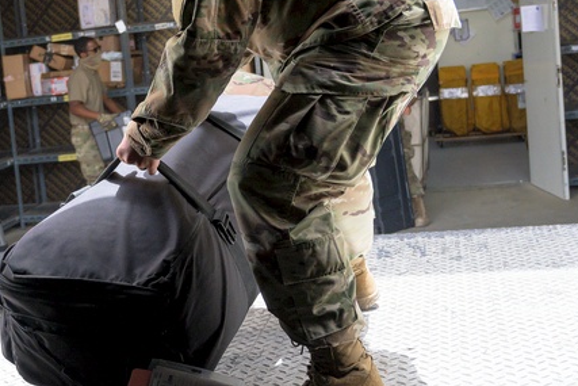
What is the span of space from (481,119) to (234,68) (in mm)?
9681

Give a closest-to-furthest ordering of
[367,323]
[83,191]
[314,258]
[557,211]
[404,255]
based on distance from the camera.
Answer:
1. [314,258]
2. [83,191]
3. [367,323]
4. [404,255]
5. [557,211]

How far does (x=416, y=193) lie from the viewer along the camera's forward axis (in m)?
6.87

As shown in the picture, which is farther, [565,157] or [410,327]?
[565,157]

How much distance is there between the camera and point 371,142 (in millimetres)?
2138

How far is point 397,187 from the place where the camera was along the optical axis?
5677mm

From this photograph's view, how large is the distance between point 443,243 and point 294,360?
4.66 ft

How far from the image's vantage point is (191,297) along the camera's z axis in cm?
211

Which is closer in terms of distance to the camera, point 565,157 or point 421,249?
point 421,249

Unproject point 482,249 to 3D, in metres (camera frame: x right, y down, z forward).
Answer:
(0.78, 0.23, 3.73)

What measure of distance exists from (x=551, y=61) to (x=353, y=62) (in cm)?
562

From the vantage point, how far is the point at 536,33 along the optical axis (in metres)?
7.58

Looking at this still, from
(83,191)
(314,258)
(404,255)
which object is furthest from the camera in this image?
(404,255)

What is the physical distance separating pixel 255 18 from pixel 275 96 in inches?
7.5

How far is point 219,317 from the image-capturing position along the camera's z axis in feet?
7.26

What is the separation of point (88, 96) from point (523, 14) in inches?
145

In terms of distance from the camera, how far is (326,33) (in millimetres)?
2053

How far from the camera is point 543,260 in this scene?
11.5ft

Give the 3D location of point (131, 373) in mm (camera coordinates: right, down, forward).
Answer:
(-382, 436, 2107)

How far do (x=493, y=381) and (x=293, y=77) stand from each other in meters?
0.99

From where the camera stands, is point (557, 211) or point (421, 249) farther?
point (557, 211)

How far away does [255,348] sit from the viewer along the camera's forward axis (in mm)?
2766

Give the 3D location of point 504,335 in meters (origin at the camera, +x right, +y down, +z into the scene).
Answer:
(0.63, 0.42, 2.74)
